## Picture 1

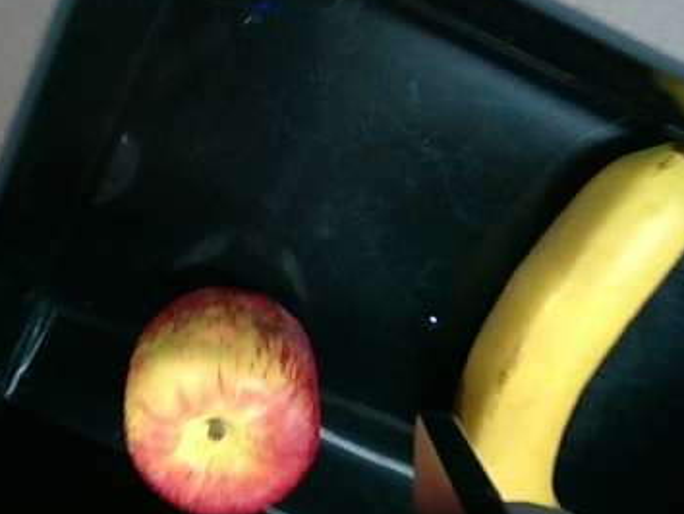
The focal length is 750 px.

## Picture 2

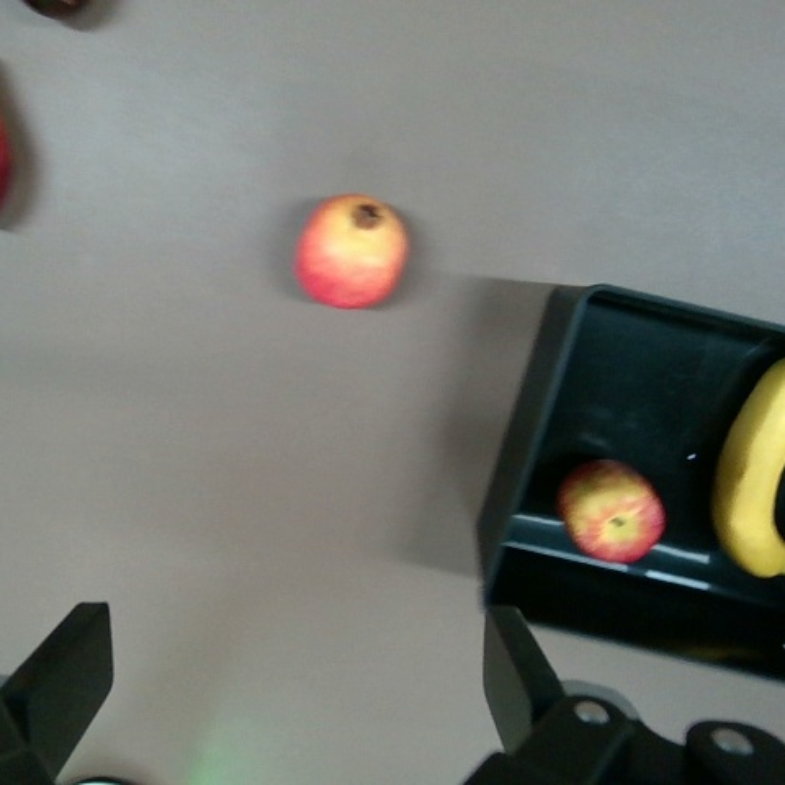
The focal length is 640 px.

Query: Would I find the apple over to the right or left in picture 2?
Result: right
